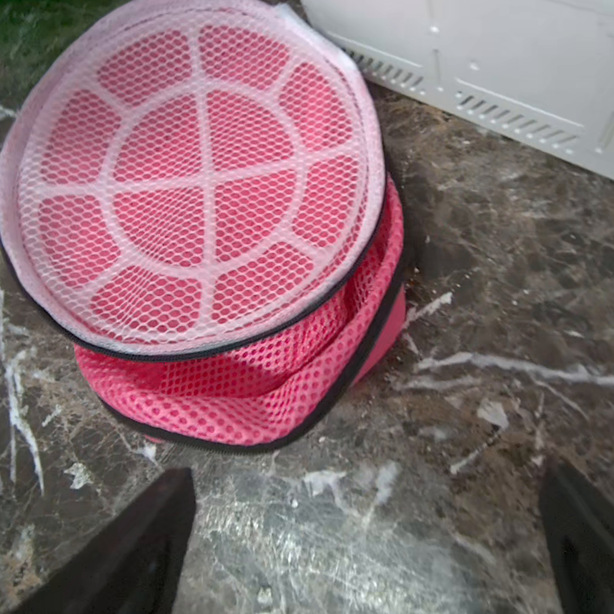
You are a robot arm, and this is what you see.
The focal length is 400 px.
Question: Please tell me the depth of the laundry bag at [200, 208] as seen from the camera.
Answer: 0.192 m

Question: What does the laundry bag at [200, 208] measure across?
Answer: 0.156 m

